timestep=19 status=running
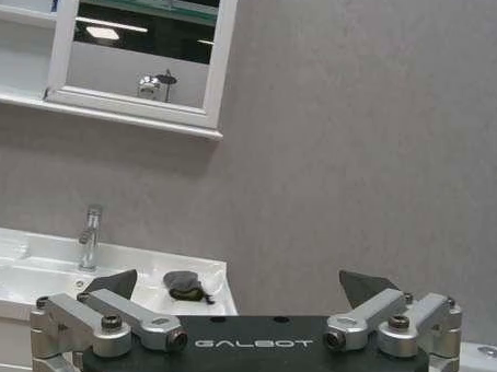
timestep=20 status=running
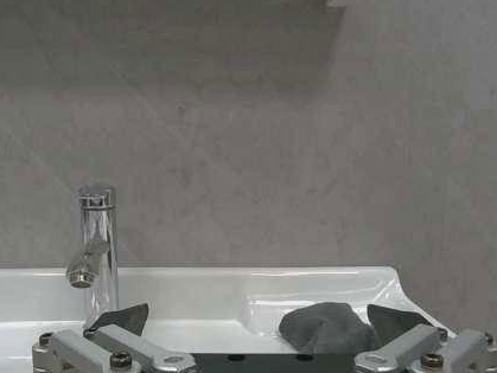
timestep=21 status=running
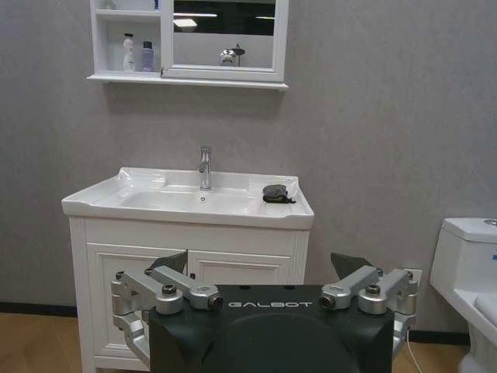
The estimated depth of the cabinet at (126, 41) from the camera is 45 inches.
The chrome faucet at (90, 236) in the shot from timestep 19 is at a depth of 42 inches.
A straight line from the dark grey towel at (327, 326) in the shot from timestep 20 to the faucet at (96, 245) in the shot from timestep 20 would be 10 inches long.
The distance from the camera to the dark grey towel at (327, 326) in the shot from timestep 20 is 19 inches.
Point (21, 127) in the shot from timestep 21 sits 52 inches from the camera.
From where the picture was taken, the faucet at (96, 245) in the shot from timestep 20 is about 20 inches away.
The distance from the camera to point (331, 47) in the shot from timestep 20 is 24 inches.
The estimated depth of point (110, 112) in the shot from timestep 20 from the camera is 23 inches.
